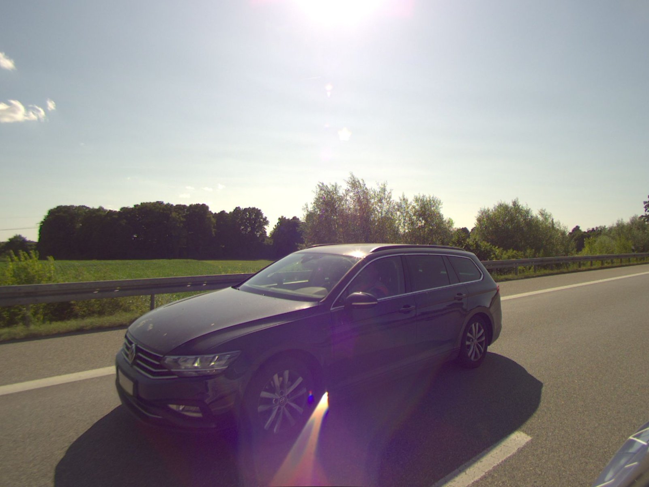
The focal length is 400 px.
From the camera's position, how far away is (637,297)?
10.9 m

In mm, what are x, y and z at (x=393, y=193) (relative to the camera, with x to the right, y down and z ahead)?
(3765, -2640, 22003)

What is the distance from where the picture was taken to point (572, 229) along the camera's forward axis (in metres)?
35.0

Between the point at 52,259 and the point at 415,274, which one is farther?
the point at 52,259

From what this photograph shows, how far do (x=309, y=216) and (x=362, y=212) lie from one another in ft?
11.5

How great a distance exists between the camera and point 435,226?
82.7ft

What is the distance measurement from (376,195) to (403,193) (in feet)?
16.1

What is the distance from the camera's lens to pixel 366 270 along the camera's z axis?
5227 mm

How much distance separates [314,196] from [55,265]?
1235 centimetres

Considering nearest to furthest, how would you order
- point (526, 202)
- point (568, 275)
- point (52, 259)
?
point (52, 259), point (568, 275), point (526, 202)

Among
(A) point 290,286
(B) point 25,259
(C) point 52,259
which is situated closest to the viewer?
(A) point 290,286

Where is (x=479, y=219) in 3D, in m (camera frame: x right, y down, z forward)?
(12.17, -1.78, 31.73)

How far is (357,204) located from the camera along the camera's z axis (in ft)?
66.9

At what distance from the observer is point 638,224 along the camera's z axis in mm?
50568

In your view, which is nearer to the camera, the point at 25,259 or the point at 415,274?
the point at 415,274

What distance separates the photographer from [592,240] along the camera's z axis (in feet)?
147

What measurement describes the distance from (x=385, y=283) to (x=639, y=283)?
562 inches

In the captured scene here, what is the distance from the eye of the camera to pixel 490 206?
32.9m

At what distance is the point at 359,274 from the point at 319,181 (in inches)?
602

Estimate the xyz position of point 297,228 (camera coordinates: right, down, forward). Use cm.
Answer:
(-124, -67, 1896)

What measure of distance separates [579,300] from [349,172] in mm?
12671

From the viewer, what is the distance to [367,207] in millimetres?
21603
